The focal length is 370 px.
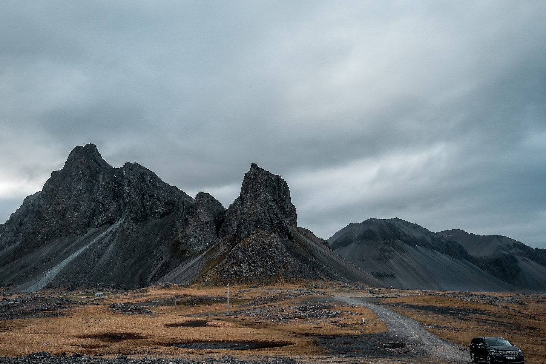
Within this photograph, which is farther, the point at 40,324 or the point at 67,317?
the point at 67,317

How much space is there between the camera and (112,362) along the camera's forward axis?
26423 millimetres

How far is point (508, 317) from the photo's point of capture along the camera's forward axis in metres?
70.3

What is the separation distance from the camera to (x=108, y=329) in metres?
53.3

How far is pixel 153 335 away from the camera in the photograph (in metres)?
48.7

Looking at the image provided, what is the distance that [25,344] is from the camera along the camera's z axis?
1475 inches

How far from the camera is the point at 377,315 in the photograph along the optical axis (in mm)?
66033

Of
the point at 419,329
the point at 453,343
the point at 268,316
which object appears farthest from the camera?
the point at 268,316

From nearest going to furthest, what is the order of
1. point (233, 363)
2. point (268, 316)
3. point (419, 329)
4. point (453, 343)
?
point (233, 363), point (453, 343), point (419, 329), point (268, 316)

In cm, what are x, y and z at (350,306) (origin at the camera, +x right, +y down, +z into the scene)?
(1594, 2671, 7864)

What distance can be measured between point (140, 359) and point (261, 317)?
154 ft

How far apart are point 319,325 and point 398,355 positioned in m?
24.9

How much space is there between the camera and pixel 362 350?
125 ft

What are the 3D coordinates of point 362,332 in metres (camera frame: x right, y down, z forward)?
(11.61, 20.14, 49.33)

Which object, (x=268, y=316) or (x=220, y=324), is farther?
(x=268, y=316)

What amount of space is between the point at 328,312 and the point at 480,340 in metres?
42.4

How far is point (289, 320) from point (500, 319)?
36259 millimetres

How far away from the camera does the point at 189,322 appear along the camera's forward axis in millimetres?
67728

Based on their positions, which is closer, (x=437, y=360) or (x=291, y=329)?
(x=437, y=360)

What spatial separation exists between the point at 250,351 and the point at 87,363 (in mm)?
16995

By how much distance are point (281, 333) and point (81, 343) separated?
85.1ft

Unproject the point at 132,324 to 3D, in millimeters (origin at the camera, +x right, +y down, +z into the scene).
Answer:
(-23720, 24455, 60064)

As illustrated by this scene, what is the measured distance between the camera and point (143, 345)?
40.2m
